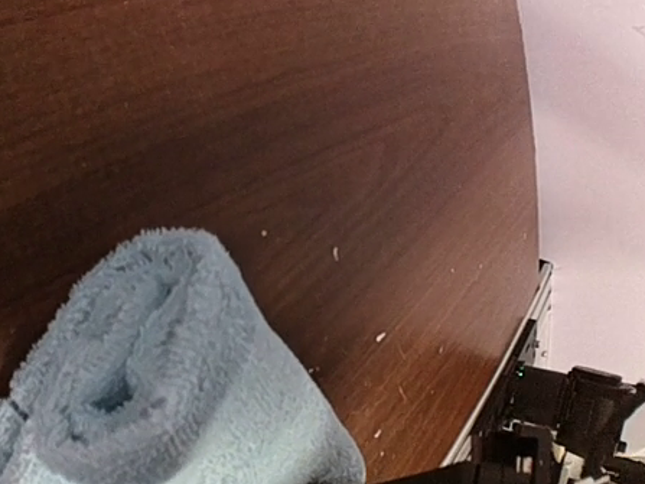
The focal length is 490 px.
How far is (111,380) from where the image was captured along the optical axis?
110 mm

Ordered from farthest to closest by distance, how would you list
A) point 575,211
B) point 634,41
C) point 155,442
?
point 575,211, point 634,41, point 155,442

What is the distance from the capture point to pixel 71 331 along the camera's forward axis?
0.392ft

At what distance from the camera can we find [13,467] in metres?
0.097

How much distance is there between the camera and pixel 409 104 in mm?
272

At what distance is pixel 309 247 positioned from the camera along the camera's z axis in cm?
21.1

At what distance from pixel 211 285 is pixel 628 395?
1.475 ft

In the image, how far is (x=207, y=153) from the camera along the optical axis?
0.532 feet

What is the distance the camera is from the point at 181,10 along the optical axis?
146 mm

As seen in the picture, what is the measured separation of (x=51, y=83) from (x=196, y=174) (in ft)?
0.193

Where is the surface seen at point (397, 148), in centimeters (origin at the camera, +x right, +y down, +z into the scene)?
(4.2, -5.2, 26.4)

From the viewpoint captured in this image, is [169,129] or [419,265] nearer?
[169,129]

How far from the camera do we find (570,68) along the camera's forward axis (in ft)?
1.621

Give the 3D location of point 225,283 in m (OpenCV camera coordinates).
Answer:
(-0.025, 0.011, 0.125)

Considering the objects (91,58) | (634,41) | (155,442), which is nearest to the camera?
(155,442)

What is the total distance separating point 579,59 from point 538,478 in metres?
0.498

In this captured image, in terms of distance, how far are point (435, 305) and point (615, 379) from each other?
0.256 m

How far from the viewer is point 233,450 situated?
133mm

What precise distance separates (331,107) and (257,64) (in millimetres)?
48

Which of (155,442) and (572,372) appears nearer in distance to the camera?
(155,442)

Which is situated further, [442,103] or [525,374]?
[525,374]

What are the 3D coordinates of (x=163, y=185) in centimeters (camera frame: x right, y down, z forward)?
(-5.1, -1.8, 14.9)

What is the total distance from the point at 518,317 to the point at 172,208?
1.552 ft
